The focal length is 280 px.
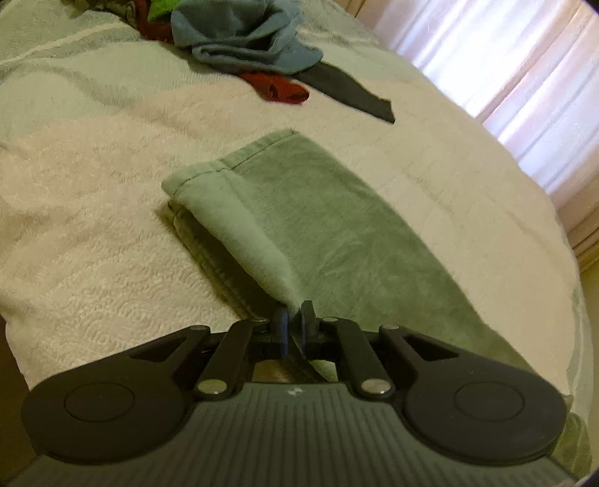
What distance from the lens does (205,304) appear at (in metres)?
0.172

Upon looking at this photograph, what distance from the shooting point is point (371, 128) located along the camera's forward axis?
0.450 meters

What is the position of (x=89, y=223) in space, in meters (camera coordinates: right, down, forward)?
(-0.153, -0.014, 0.167)

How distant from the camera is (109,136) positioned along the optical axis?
0.217 meters

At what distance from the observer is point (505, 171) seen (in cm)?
71.0

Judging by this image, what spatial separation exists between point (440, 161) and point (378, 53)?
2.299ft

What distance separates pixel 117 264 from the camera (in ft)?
0.531

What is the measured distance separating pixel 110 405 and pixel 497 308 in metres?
0.419

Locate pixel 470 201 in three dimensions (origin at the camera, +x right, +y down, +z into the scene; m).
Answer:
(0.337, -0.078, 0.454)

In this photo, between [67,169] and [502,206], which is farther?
[502,206]

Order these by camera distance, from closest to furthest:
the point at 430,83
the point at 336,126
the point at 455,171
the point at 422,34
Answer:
the point at 336,126 < the point at 455,171 < the point at 430,83 < the point at 422,34

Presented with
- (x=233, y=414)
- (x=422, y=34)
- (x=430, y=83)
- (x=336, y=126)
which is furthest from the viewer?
(x=422, y=34)

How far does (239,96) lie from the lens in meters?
0.332

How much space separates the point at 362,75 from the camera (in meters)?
0.624

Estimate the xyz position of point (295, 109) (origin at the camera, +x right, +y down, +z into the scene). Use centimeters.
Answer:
(0.1, -19.5, 37.7)

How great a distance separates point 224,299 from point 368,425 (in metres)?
0.144

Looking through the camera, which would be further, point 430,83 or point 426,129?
point 430,83

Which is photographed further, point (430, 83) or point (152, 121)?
point (430, 83)

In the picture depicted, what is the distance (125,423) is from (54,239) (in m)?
0.178

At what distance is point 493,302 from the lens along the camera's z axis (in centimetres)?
30.7

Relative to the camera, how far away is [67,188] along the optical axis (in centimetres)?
17.1

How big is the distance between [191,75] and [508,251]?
60.9 centimetres

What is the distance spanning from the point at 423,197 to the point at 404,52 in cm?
167.7
